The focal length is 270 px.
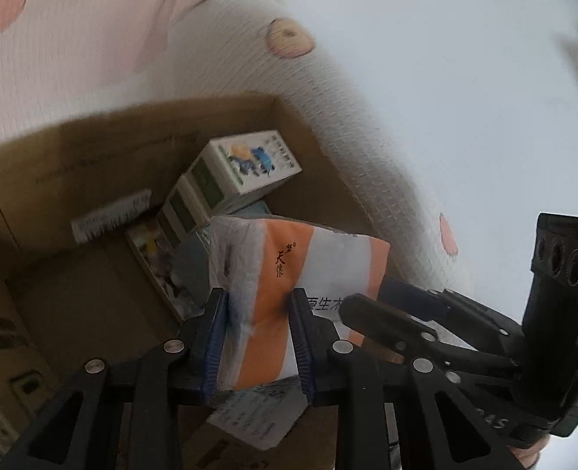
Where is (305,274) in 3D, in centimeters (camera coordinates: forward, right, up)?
(12.8, 0.8, -1.9)

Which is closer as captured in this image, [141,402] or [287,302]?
[141,402]

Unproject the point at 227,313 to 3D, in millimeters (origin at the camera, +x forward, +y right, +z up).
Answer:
(116, -27, -36)

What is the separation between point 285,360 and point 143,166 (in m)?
0.176

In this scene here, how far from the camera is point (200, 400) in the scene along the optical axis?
63 mm

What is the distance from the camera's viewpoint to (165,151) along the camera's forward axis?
193 millimetres

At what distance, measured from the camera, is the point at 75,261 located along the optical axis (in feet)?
0.702

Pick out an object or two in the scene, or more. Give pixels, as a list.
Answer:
- white label [109,216]

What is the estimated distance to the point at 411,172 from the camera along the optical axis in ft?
0.891

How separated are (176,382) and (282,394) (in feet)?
0.565

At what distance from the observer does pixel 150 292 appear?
25.7cm

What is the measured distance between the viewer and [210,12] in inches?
9.44

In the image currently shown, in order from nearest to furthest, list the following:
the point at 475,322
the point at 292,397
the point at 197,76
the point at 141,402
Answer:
the point at 141,402 → the point at 475,322 → the point at 292,397 → the point at 197,76

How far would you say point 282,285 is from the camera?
0.121 m

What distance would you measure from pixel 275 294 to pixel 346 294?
4.8cm

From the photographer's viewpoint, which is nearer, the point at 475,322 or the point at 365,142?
the point at 475,322

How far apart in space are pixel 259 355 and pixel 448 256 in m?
0.264

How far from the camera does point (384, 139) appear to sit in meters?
0.263
